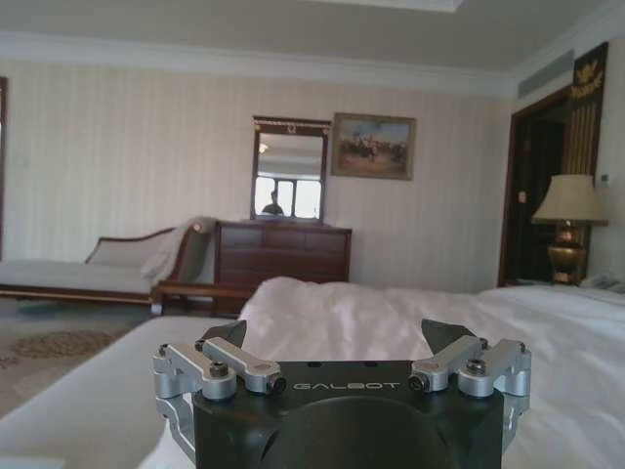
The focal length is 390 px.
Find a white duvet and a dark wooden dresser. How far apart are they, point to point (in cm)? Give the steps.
White duvet: at (571, 327), depth ≈ 114.1 cm
Dark wooden dresser: at (255, 251), depth ≈ 328.2 cm
Gap in the image plane ≈ 127.9 cm
Depth gap = 328.2 - 114.1 = 214.1 cm
Distance = sqrt(gap in the image plane^2 + depth gap^2) = sqrt(127.9^2 + 214.1^2) = 249.4 cm
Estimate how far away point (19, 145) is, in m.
3.63
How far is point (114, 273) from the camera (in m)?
3.17
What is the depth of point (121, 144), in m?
3.67
